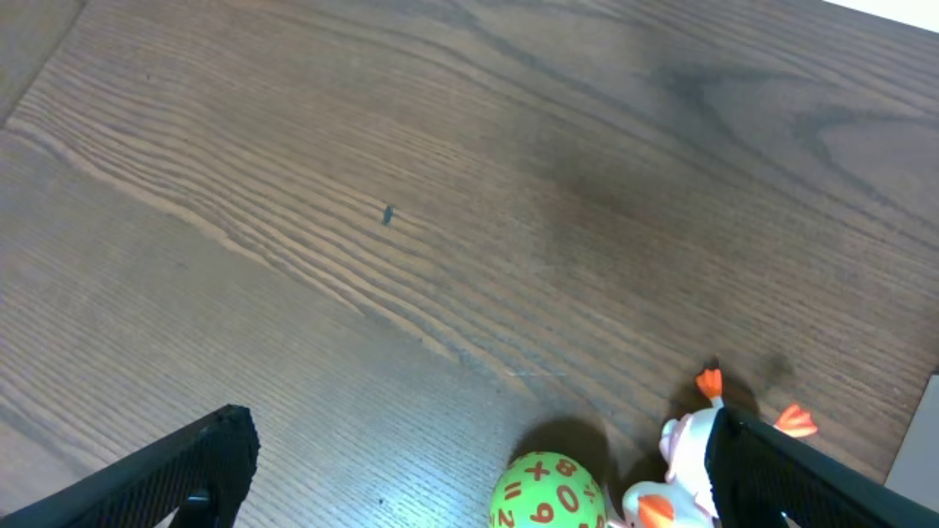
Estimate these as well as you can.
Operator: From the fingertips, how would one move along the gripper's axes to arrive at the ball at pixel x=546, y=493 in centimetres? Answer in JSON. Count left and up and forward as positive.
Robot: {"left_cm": -4.0, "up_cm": -14.8, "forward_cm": 10.2}
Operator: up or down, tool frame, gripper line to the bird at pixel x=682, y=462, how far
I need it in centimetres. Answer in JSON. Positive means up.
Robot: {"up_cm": -14.1}
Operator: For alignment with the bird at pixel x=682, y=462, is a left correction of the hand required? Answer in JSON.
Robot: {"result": false}
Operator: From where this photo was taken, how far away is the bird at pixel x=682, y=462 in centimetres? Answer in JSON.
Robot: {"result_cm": 26.2}
